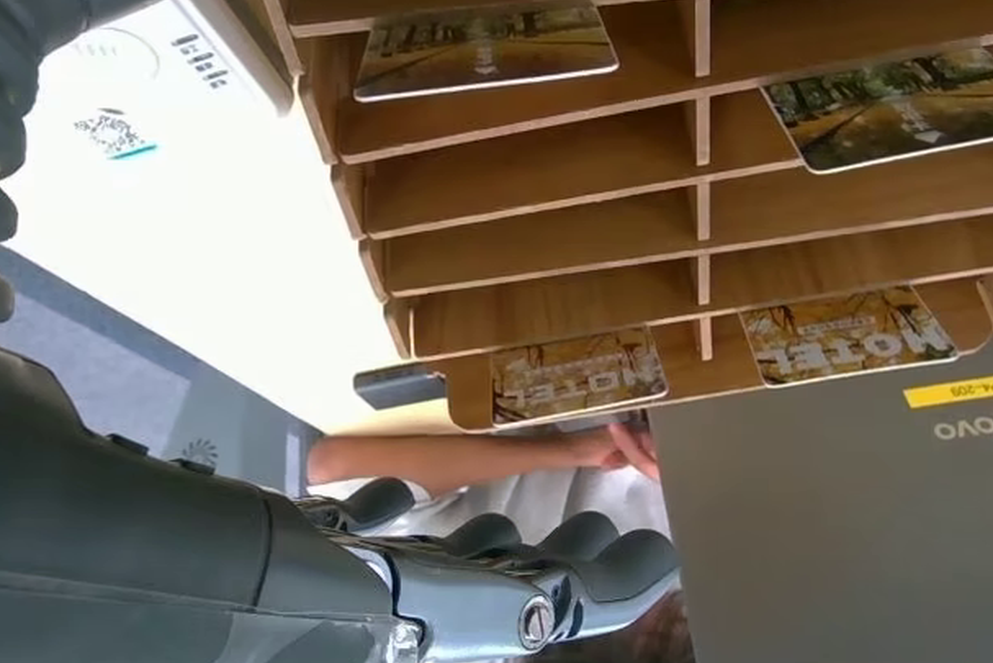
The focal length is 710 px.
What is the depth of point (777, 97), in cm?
17.6
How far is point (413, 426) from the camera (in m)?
0.66
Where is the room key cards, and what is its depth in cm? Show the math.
Pixel: (486, 48)
Edges: (361, 60), (606, 31)
Size in pixels = sqrt((606 - 361)**2 + (60 - 31)**2) = 247 px
True size ~ 5.4 cm
Depth = focal length * true size / size in pixels = 710 * 5.4 / 247 = 15.5 cm
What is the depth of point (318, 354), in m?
0.50
